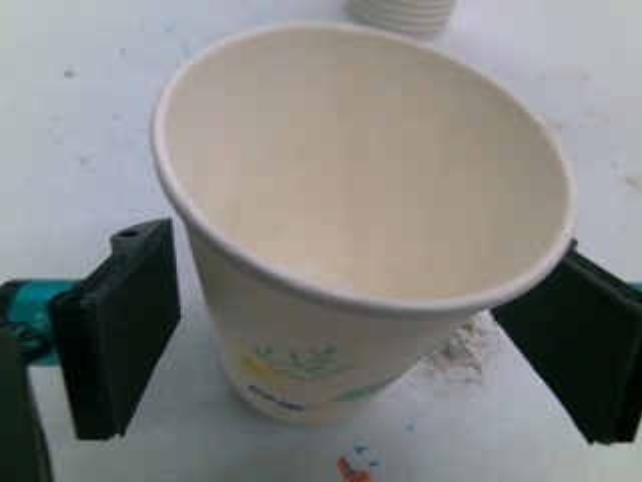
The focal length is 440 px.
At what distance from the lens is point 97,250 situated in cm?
14.1

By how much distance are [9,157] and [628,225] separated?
259 mm

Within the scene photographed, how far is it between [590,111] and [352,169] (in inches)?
8.78

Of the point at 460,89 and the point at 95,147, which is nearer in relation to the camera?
the point at 460,89

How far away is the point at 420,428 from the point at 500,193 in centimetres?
7.4

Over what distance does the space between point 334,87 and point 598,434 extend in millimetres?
79

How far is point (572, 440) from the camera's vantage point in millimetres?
129

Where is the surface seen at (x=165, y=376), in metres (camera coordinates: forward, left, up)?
(0.120, 0.044, -0.038)

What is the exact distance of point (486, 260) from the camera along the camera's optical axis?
3.18 inches

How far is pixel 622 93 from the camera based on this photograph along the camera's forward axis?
0.923ft

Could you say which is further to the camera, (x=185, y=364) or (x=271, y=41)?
(x=185, y=364)

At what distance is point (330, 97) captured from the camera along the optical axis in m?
0.09

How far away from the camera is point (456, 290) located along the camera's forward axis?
0.09 meters

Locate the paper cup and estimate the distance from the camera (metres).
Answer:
[354,252], 0.128 metres

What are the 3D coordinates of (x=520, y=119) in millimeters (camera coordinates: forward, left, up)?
(79, -35, 22)

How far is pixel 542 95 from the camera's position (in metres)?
0.26

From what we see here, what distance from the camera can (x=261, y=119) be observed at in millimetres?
88

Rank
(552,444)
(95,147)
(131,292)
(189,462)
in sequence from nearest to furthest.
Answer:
1. (131,292)
2. (189,462)
3. (552,444)
4. (95,147)
